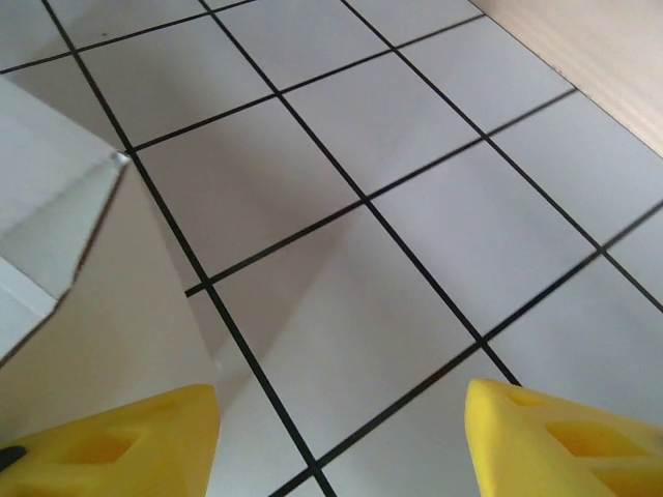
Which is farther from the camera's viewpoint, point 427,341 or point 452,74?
point 452,74

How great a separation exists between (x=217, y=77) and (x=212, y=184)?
0.296ft

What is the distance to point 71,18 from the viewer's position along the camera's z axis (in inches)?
11.42

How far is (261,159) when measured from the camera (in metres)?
0.246

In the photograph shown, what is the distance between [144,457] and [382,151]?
0.739 ft

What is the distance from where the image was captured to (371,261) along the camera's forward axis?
0.220 m

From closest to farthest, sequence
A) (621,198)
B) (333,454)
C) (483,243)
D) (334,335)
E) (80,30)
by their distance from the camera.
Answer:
1. (333,454)
2. (334,335)
3. (483,243)
4. (621,198)
5. (80,30)

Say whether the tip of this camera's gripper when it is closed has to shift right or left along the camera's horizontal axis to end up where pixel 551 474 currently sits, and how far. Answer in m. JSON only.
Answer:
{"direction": "right", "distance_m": 0.029}

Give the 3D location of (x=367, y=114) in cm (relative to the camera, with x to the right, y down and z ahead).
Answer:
(2.4, -9.2, 27.1)

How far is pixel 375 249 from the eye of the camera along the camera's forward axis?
0.736 ft

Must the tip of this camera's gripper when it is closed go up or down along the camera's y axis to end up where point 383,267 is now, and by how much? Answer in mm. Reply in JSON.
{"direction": "up", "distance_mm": 26}

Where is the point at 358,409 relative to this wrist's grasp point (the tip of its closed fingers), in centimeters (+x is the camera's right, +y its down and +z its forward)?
(1.0, 3.7, 9.2)

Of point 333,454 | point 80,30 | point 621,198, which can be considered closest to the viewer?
point 333,454

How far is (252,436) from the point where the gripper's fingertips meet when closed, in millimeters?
101

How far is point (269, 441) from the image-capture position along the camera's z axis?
6.91 inches

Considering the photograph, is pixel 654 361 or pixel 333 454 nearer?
pixel 333 454

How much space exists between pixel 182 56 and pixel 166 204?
12.4cm

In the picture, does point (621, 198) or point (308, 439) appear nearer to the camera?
point (308, 439)

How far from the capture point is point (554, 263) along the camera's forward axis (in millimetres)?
230

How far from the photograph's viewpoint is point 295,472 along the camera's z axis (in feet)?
0.560

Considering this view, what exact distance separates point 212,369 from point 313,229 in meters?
0.089

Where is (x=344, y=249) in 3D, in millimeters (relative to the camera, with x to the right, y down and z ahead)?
(7, -2, 223)

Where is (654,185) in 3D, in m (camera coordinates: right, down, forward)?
(0.211, -0.044, 0.264)

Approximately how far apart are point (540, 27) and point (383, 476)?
0.326 m

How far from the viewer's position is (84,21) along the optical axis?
0.950ft

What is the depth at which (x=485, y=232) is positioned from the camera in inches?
9.29

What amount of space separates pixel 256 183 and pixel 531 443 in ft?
0.662
